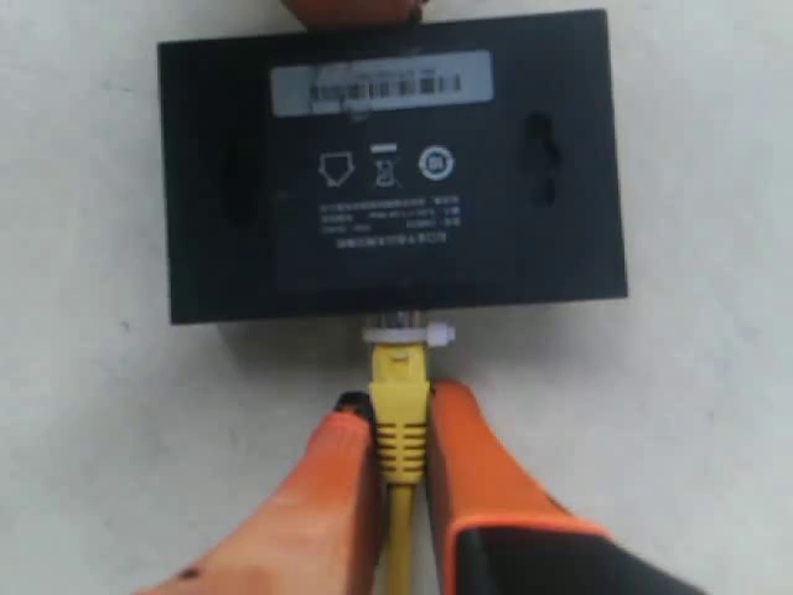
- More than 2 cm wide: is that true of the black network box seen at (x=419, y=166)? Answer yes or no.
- yes
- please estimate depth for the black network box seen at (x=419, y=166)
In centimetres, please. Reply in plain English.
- The black network box seen at (x=419, y=166) appears at a camera distance of 11 cm.
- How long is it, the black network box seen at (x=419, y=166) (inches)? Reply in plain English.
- Based on the photo, the length of the black network box seen at (x=419, y=166) is estimated at 3 in.
